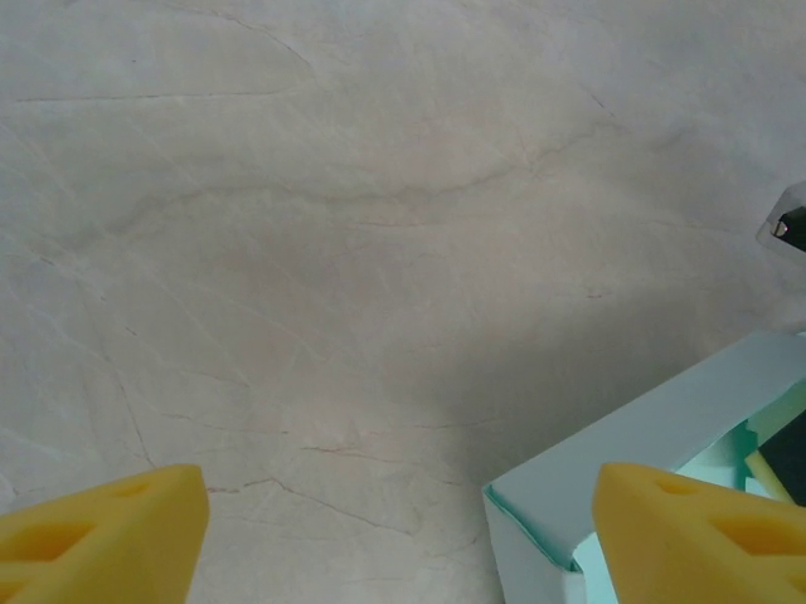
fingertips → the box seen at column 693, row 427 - 0.133 metres
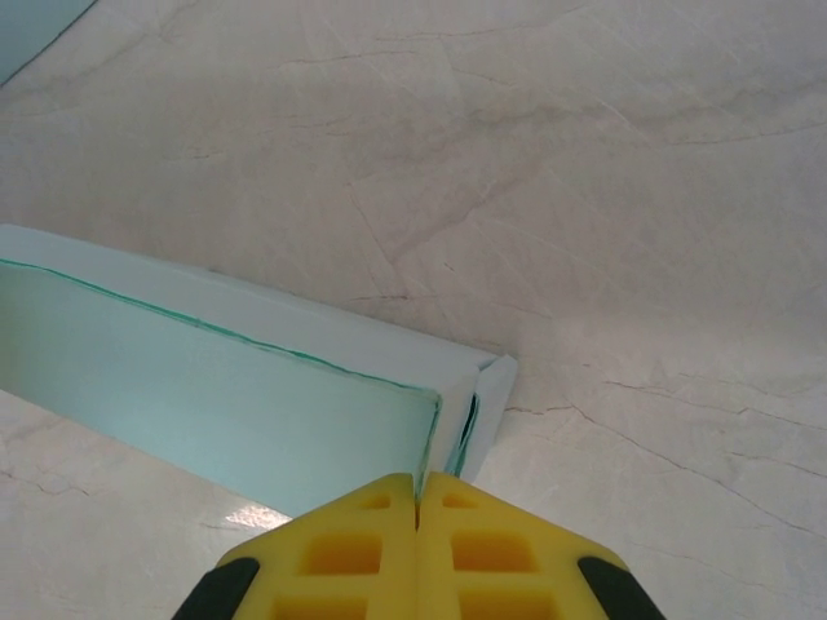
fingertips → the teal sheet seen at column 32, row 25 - 0.321 metres
